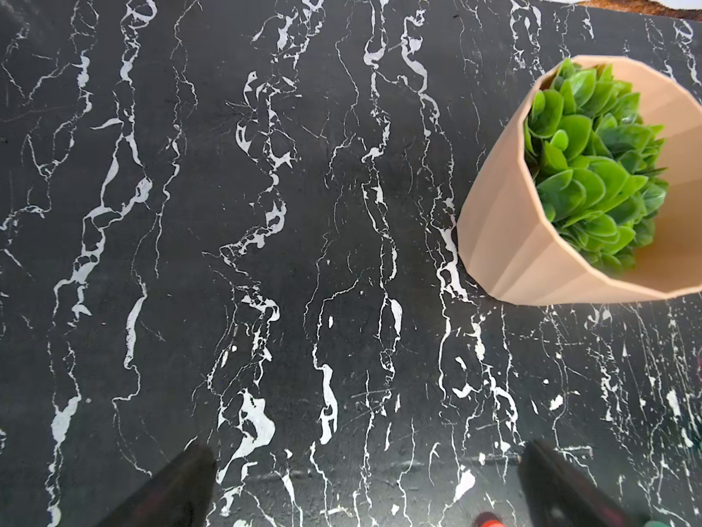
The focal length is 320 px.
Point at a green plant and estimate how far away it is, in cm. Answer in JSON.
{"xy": [594, 149], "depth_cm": 16.1}
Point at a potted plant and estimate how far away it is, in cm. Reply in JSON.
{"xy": [527, 256], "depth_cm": 17.6}
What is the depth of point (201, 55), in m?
0.282
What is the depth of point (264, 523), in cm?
21.3
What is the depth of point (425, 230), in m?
0.276
